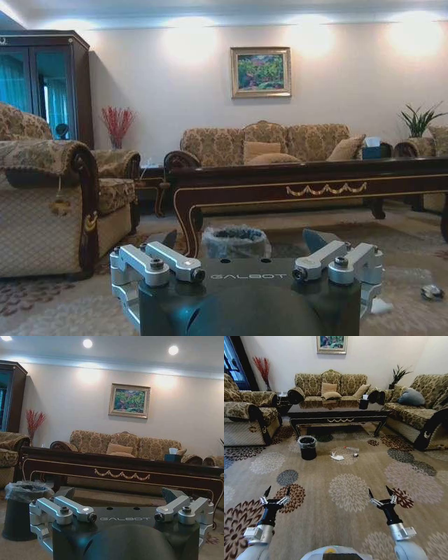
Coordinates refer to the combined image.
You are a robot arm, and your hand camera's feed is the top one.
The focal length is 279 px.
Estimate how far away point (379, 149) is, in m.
1.807
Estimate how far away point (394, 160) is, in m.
1.528
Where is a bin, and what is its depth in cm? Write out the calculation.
Position in the image: (222, 243)
Opposite edges: (202, 243), (268, 240)
Span in the image = √((268 − 202)² + (243 − 240)²) = 66 px
Real span ≈ 24.1 cm
Distance from the camera = focal length × real span ÷ span in the image = 279 × 24.1 ÷ 66 = 101.9 cm
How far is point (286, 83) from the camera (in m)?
3.726
